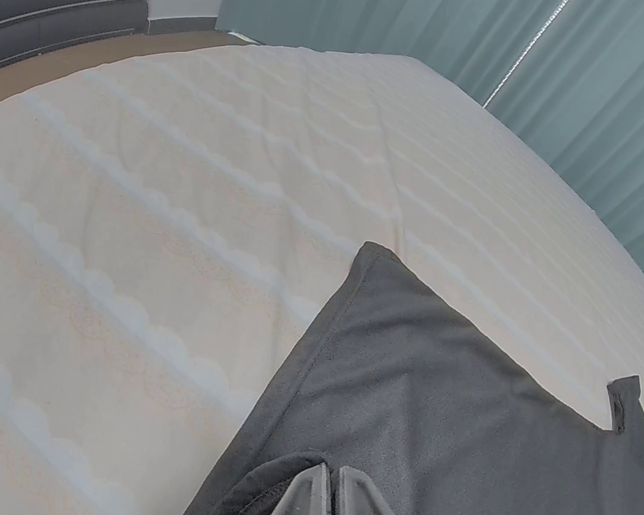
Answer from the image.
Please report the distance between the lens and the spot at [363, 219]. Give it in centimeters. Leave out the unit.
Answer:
29.7
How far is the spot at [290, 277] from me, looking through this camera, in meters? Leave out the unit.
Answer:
0.221
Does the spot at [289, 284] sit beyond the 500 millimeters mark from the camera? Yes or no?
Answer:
no
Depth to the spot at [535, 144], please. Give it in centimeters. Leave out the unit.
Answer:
121.7
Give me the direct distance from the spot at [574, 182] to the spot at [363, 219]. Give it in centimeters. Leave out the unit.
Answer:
146.2
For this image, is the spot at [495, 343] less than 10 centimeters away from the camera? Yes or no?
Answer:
no
